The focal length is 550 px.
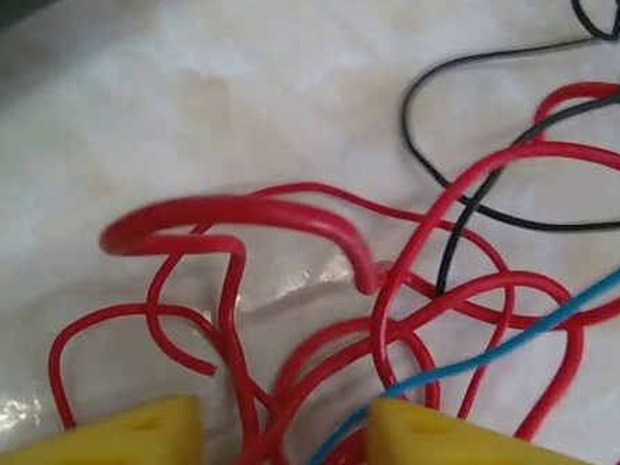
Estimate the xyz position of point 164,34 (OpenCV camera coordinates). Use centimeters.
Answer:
(-3.0, -4.1, 11.2)

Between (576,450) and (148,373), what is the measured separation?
9.4 centimetres

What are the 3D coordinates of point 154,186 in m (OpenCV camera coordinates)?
(-0.030, -0.009, 0.105)

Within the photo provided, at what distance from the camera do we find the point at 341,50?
0.126 metres

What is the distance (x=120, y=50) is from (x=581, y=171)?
0.375 feet

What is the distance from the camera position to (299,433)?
10.5cm

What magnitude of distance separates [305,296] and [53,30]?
7.3cm

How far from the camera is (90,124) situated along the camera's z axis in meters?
0.104

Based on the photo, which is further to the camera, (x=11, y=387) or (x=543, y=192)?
(x=543, y=192)

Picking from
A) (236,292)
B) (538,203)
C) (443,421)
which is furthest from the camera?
(538,203)

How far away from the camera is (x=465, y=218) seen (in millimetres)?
123

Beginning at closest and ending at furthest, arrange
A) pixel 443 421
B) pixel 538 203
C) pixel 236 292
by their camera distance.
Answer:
pixel 443 421
pixel 236 292
pixel 538 203

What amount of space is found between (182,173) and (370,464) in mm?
63

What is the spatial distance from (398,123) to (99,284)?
0.074 meters

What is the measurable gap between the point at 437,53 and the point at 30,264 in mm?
103

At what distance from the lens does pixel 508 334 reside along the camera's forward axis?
0.403 feet

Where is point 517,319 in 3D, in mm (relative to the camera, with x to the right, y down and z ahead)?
(45, 19, 123)

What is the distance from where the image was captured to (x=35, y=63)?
102 mm

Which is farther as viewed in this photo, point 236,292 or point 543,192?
point 543,192

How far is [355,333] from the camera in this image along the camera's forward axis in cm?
11.2

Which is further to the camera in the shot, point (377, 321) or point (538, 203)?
point (538, 203)

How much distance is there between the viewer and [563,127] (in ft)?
0.470

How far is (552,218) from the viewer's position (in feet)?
0.446
